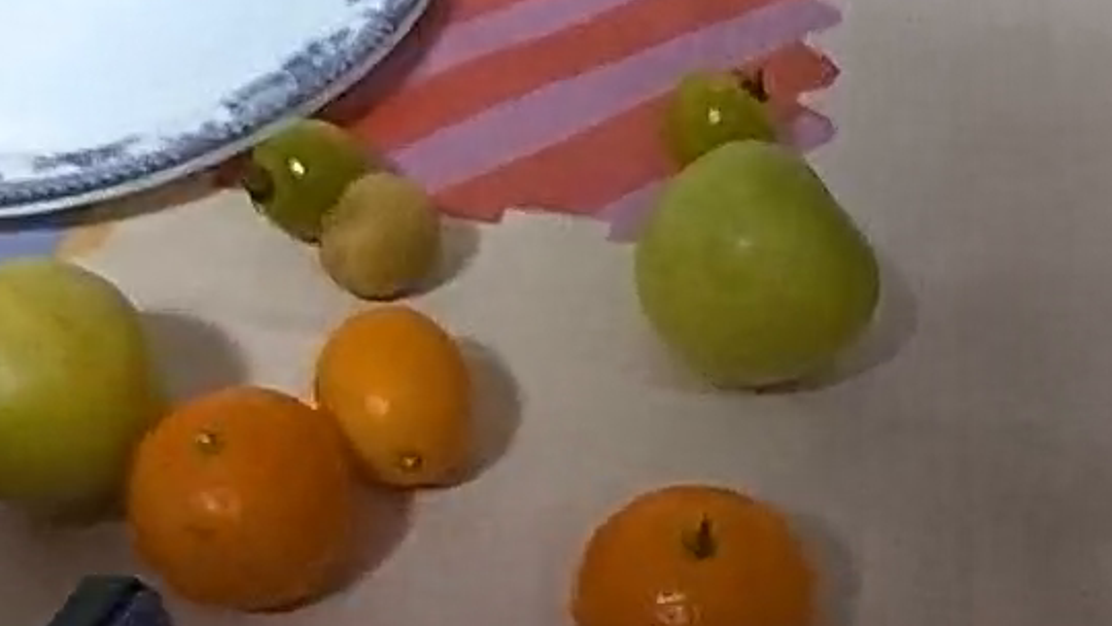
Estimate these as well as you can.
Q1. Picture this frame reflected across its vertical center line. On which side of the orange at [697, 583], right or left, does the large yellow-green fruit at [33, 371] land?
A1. right

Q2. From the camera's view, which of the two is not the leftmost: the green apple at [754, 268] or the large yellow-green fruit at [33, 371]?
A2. the green apple

